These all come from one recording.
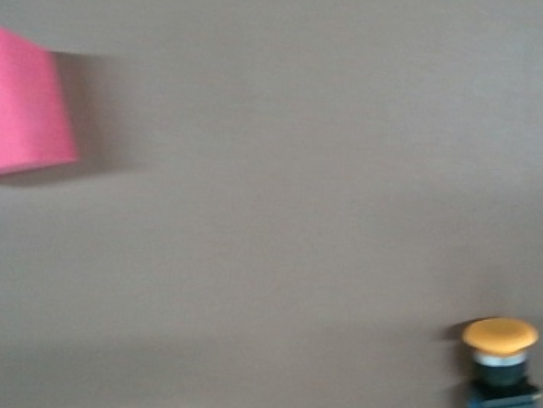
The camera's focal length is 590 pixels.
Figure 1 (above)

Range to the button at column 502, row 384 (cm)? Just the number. 31.6
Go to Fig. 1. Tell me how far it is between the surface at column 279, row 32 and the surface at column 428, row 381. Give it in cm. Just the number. 21.9
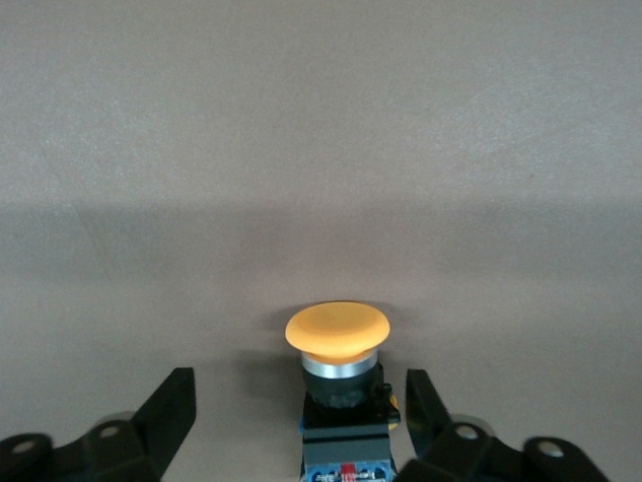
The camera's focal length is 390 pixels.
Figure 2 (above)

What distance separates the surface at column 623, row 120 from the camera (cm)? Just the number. 15.0
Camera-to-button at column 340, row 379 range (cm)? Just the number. 14.0
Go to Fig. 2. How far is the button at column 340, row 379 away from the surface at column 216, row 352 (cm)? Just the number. 5.8
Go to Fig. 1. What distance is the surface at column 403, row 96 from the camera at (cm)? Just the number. 32.8
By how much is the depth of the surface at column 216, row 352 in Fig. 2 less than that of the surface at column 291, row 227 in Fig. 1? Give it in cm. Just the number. 16.7
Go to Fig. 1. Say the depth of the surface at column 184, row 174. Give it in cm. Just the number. 33.3
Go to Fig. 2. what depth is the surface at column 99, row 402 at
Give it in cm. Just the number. 17.2
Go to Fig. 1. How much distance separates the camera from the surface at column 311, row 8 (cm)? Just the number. 32.5
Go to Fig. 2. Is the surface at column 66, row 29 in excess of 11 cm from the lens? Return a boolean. True
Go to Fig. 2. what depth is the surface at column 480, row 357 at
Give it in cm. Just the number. 16.5
